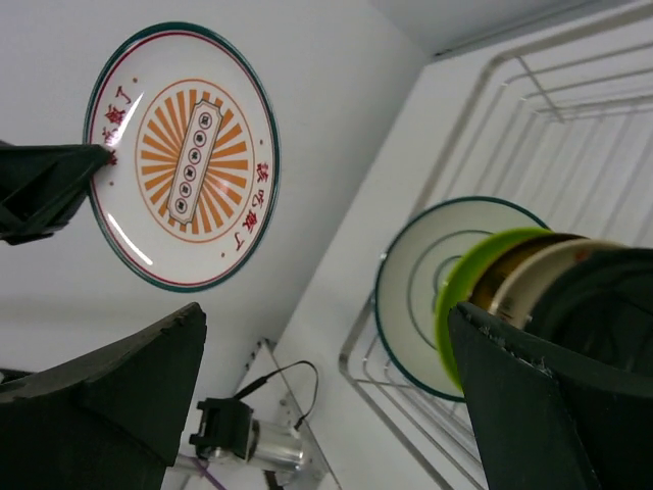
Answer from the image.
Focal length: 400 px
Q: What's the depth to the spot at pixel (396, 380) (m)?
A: 0.515
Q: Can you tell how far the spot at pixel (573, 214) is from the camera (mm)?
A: 405
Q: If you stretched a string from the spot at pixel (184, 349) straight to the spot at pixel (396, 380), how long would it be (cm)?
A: 43.3
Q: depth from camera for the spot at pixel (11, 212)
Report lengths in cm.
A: 28.6
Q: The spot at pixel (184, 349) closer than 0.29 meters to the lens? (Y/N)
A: Y
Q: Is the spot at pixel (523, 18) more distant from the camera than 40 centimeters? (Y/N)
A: Y
